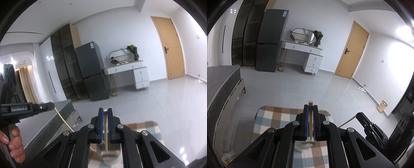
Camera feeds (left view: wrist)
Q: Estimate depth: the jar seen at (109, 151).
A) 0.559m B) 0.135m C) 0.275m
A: C
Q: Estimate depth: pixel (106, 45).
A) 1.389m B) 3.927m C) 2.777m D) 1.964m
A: D
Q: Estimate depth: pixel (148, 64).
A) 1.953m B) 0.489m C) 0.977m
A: A
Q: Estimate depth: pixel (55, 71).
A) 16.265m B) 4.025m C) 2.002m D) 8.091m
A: C
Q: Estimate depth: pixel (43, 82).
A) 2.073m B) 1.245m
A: A
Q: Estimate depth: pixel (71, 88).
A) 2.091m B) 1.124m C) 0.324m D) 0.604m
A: A
